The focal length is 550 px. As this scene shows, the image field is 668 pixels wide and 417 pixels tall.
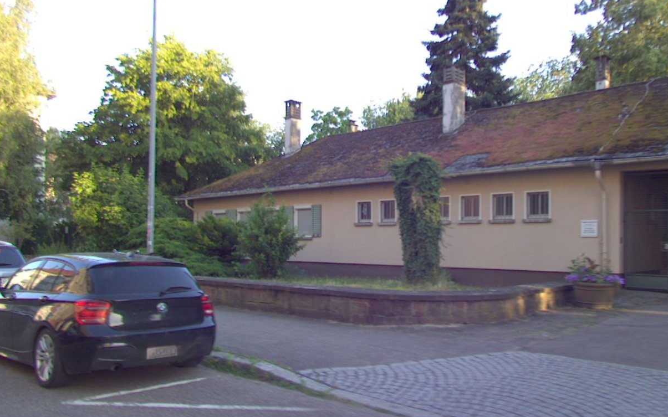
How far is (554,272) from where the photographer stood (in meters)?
14.4

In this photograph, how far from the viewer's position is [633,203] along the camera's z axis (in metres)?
13.8

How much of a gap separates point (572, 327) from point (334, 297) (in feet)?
12.7

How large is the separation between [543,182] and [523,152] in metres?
1.10

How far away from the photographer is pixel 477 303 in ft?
28.3

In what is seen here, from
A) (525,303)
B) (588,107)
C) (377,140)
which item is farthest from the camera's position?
(377,140)

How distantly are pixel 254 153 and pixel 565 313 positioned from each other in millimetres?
25663

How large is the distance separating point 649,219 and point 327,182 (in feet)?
34.7

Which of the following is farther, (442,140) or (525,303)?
(442,140)

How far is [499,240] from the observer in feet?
50.9

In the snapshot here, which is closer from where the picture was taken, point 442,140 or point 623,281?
point 623,281

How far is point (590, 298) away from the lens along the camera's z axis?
10103 mm

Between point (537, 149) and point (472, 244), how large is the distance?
3242 millimetres

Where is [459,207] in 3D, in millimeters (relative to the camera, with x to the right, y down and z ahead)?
(3835, -37, 16548)

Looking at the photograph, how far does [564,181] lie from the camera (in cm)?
1426

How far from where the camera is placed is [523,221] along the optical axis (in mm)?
15052

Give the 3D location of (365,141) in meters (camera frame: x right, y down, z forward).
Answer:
(1.36, -2.79, 23.78)

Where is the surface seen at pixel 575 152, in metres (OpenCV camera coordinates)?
(6.28, -1.43, 13.99)

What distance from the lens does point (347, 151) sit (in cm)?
2314

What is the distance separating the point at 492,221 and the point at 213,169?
796 inches

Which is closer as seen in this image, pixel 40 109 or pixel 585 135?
pixel 585 135

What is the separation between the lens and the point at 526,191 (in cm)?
1502

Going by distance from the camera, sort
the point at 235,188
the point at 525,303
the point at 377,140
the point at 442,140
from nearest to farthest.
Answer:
1. the point at 525,303
2. the point at 442,140
3. the point at 377,140
4. the point at 235,188
